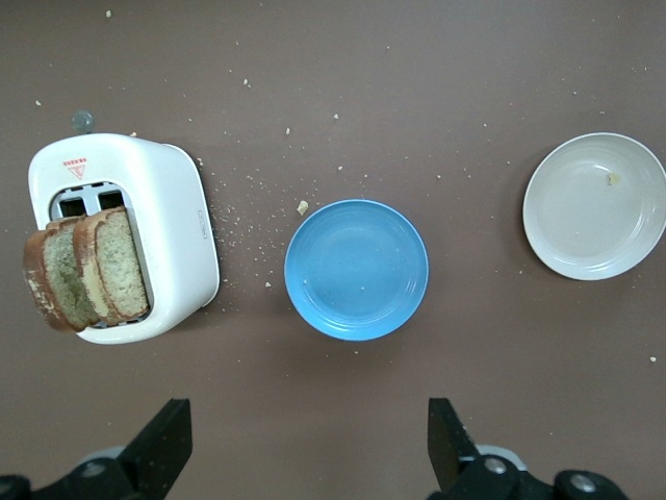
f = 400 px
Find a white toaster and give the pixel.

<172, 208>

Range to the beige plate, in inches?

Around 21.8 inches

Tell me how far into the scene the surface at <79, 379> sits, measured from the camera. I need it in inches.

Around 24.1 inches

Please report the distance between the lens and the surface at <284, 42>. I need it in inches.

Around 21.1 inches

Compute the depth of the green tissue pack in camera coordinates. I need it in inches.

Can't see any green tissue pack

